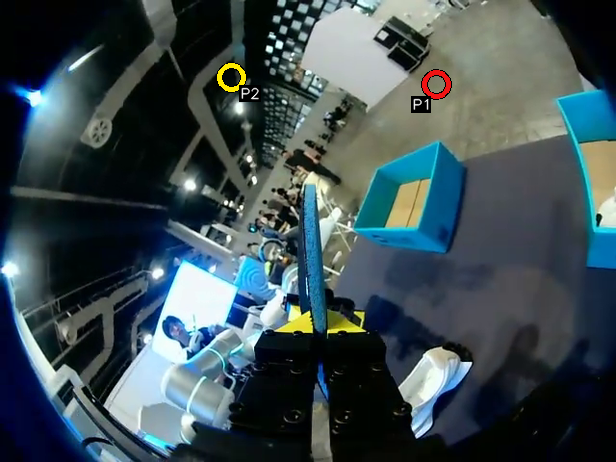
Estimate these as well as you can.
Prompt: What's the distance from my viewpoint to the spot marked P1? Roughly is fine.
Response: 2.2 m

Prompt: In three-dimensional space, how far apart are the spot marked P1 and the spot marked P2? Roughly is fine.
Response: 5.7 m

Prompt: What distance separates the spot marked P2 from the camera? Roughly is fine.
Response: 4.4 m

